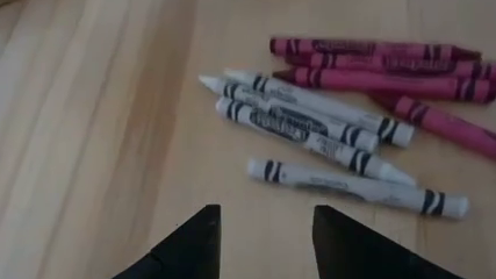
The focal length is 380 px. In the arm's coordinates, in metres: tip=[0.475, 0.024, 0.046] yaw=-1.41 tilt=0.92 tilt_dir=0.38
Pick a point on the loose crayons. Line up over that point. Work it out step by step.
Loose crayons: pixel (333, 131)
Spot straight below the gripper: (293, 263)
Error right in the picture ≈ 0.022 m
Error up in the picture ≈ 0.051 m
Picture right, in the arm's axes = (cos(yaw), sin(yaw)) = (cos(-1.41), sin(-1.41)) = (0.160, -0.987)
Picture up, in the arm's axes = (-sin(yaw), cos(yaw)) = (0.987, 0.160)
Move = error right × picture right + error up × picture up = 0.022 × (0.160, -0.987) + 0.051 × (0.987, 0.160) = (0.054, -0.014) m
Goal = tip + move = (0.475, 0.024) + (0.054, -0.014) = (0.529, 0.010) m
Distance to move = √(0.054² + (-0.014)²) = 0.056 m
Lined up before moving (within 0.02 m)? 0.056 ≥ 0.02, so no
